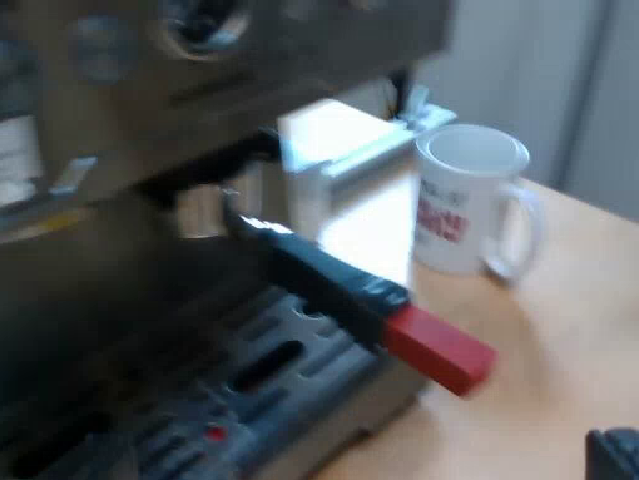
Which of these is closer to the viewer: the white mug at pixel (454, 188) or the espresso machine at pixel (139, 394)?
espresso machine
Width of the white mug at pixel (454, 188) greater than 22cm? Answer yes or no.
No.
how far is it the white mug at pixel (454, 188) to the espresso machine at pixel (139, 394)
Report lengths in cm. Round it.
28
